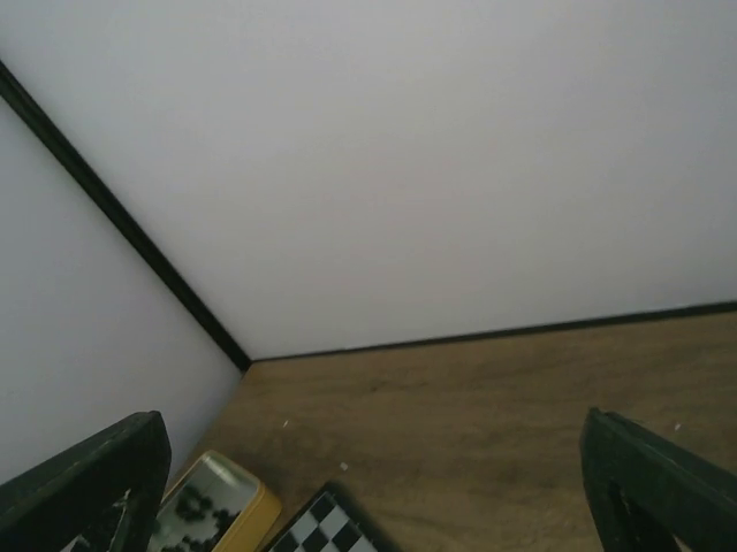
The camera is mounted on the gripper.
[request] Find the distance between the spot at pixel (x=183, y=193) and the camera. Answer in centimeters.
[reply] The depth is 81.5 cm.
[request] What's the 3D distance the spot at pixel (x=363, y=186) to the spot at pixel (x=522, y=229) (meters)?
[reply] It comes to 0.237 m.
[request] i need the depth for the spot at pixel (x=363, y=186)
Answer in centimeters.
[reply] 67.3 cm from the camera.
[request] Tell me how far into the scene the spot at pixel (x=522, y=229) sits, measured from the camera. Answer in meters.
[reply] Depth: 0.625 m.
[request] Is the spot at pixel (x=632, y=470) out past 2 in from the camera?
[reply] yes
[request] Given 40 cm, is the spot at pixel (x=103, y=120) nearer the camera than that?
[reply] no
